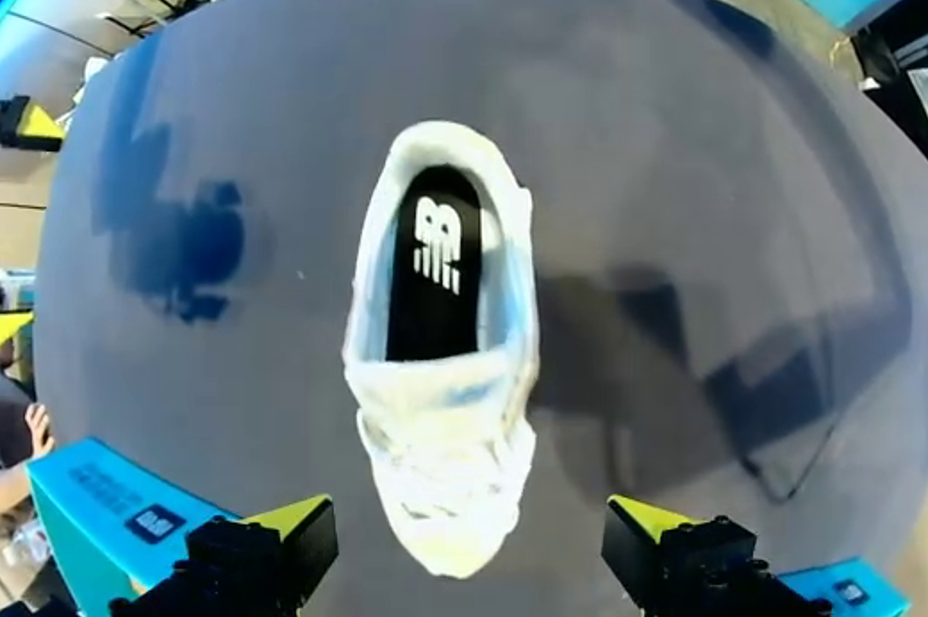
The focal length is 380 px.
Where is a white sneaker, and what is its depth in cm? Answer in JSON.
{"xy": [441, 343], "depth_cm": 23.4}
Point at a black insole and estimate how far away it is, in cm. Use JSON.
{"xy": [436, 271], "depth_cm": 22.5}
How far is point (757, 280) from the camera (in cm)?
24.3
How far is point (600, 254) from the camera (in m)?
0.25
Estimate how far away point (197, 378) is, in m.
0.29
